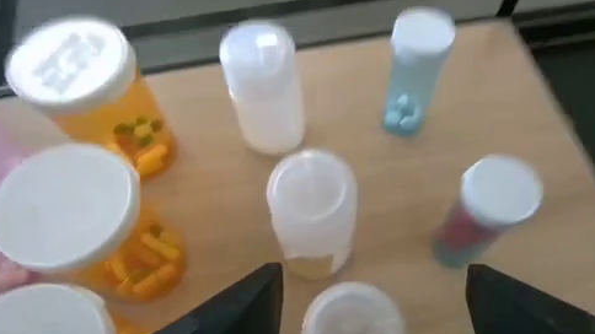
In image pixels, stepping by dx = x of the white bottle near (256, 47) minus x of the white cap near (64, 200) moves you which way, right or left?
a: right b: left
a: right
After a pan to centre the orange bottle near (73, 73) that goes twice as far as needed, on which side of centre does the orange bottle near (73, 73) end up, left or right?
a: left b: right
b: right
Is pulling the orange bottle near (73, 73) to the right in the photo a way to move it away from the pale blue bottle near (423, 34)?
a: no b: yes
a: no
